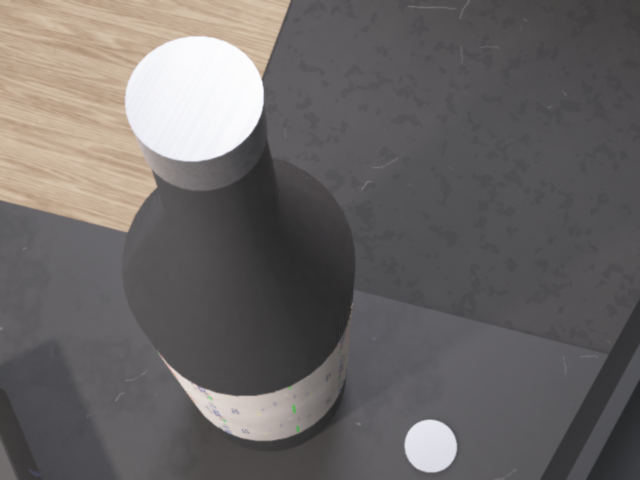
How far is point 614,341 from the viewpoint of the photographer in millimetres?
510

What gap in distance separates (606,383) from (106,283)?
0.824 feet

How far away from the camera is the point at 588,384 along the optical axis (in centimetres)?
50.1

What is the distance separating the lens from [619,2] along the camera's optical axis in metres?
0.57

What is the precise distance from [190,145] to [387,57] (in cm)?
36.3

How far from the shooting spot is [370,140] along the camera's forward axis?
1.796ft

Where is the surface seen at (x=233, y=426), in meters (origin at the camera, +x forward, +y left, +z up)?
(0.425, 0.036, -0.078)

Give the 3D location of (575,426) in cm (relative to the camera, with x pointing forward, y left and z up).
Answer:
(47.4, -12.0, -8.7)

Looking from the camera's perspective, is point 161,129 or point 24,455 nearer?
point 161,129

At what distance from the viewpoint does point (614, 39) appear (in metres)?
0.57

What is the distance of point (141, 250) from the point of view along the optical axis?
304mm

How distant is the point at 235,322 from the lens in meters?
0.30

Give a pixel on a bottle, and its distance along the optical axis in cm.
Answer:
(235, 252), 27.2 cm

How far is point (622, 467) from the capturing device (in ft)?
1.59

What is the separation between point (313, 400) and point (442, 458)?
114mm

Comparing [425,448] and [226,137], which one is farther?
[425,448]

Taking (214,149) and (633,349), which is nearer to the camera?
(214,149)

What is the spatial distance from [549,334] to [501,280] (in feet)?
0.12
